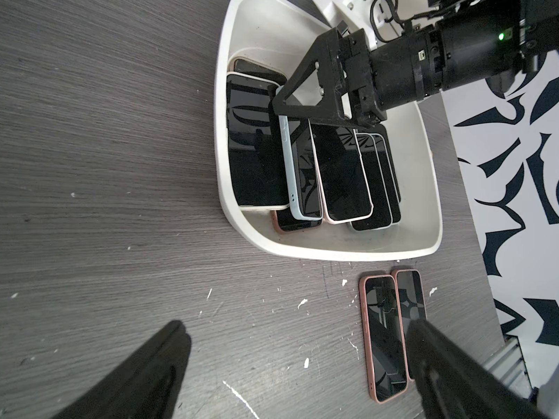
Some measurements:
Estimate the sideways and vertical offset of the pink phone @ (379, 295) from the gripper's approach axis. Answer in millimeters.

Right by 129 mm / down by 187 mm

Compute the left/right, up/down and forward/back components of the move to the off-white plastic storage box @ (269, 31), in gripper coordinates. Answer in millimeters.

Left by 28 mm / up by 134 mm / forward by 284 mm

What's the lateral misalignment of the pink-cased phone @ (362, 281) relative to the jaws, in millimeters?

Right by 101 mm

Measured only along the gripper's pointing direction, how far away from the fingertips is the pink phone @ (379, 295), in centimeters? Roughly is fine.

19 cm

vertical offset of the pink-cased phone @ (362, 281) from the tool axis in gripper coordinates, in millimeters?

Down by 160 mm

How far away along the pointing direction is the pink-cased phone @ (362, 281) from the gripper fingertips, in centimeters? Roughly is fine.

19 cm

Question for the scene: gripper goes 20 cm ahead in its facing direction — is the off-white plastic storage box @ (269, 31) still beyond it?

Yes

